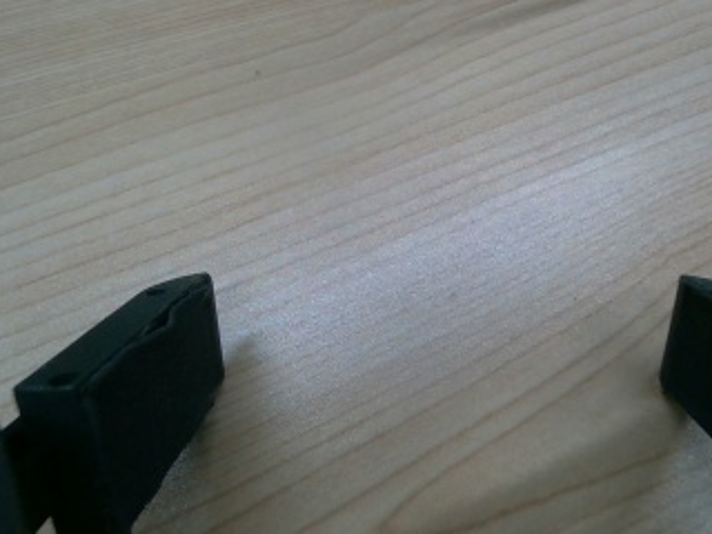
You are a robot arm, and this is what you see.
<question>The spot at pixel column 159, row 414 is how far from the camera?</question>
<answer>71 millimeters</answer>
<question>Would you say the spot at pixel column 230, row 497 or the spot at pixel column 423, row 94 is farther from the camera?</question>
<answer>the spot at pixel column 423, row 94</answer>
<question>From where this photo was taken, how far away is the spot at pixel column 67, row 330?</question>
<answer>109 millimeters</answer>
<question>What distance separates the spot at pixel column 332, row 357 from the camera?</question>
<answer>102 millimeters</answer>
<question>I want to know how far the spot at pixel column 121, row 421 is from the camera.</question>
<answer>63 millimeters</answer>
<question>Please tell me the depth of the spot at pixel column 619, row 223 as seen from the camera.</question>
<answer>111 millimeters</answer>
